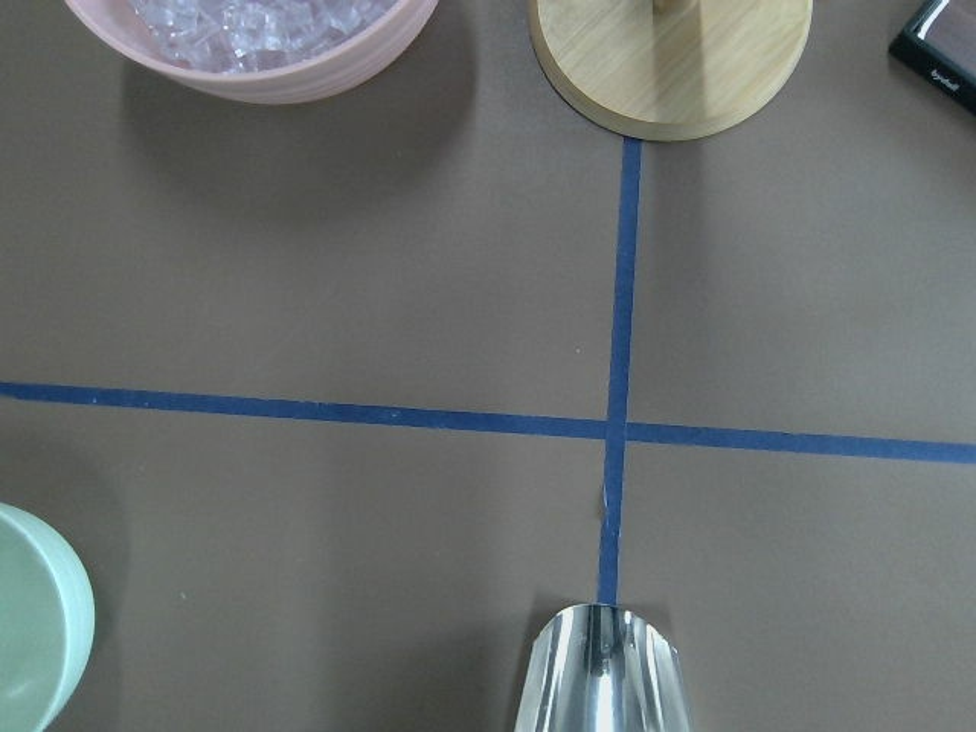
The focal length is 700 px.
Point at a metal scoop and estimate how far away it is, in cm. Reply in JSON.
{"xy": [604, 674], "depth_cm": 34.9}
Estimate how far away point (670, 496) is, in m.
0.369
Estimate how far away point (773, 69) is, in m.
0.371
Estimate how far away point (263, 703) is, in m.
0.375
